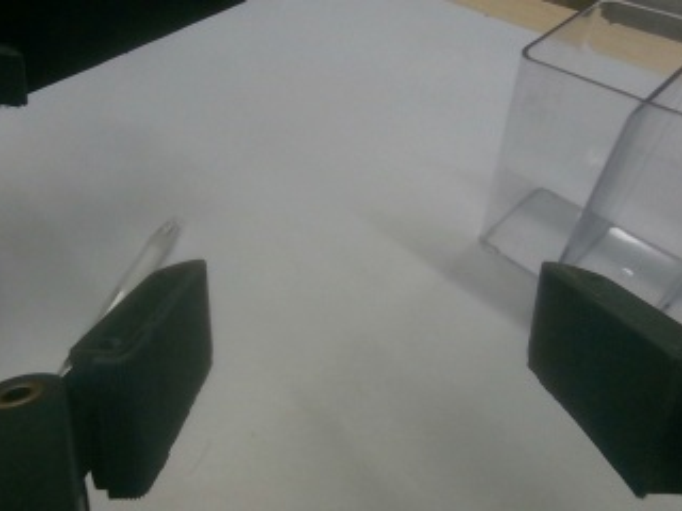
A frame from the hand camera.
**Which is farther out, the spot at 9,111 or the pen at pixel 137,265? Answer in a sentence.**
Of the pair the spot at 9,111 and the pen at pixel 137,265, the one farther out is the spot at 9,111.

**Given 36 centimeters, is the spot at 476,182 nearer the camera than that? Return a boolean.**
true

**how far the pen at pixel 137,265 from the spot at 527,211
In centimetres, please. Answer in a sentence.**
The Euclidean distance from the pen at pixel 137,265 to the spot at 527,211 measures 19.8 centimeters.

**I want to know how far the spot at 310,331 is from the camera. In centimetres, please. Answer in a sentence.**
The range from the camera to the spot at 310,331 is 21.6 centimeters.

